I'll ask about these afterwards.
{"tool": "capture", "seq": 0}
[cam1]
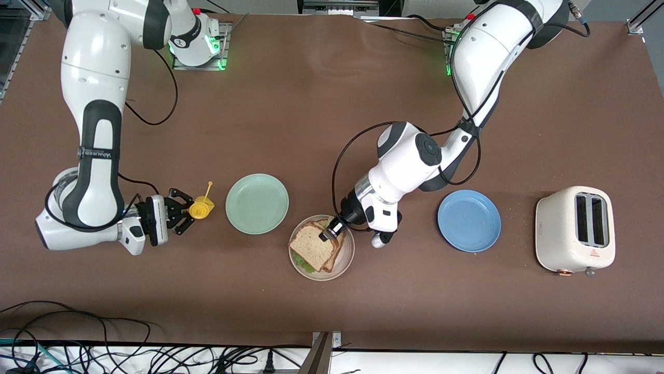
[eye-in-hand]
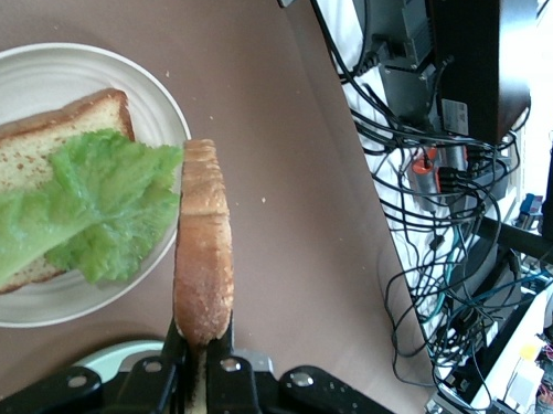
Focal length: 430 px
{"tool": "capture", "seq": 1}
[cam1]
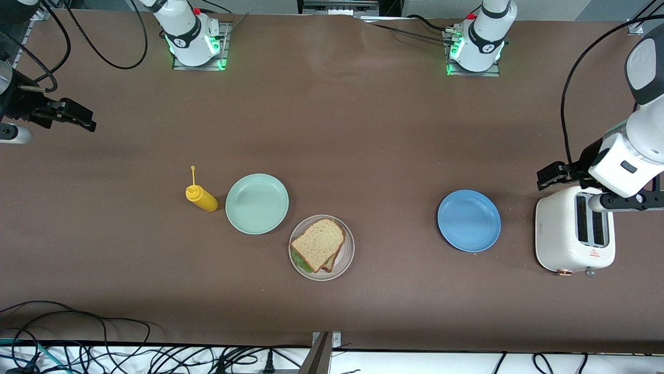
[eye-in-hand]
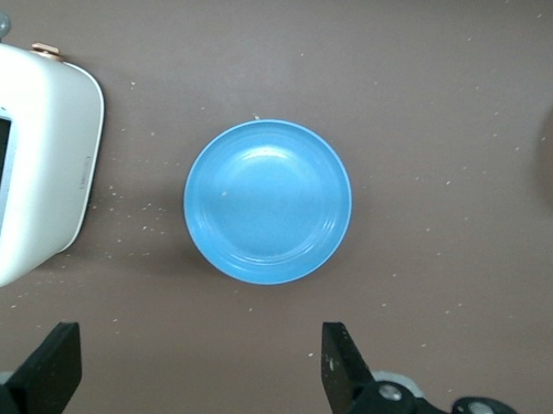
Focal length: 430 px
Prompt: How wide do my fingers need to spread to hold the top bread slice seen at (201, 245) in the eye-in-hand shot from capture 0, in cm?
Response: 1.8 cm

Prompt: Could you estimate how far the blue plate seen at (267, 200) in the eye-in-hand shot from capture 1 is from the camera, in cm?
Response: Roughly 52.0 cm from the viewpoint.

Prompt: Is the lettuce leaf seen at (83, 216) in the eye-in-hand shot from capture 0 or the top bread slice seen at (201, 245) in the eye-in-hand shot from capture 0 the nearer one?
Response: The top bread slice, it seems.

